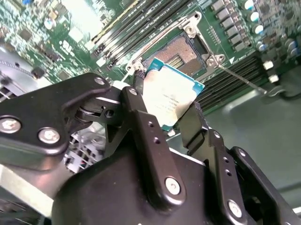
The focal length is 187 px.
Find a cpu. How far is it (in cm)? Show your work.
Pixel: (176, 91)
Edges: (145, 77), (186, 109)
Apparent span = √((186 - 145)² + (109 - 77)²) = 52 px
Real span ≈ 4.3 cm
Distance = focal length · real span / apparent span = 187 · 4.3 / 52 = 15.5 cm
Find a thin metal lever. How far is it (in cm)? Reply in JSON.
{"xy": [250, 84], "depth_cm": 22.8}
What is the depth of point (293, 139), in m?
0.17
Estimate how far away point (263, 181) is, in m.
0.10
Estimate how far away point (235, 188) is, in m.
0.08
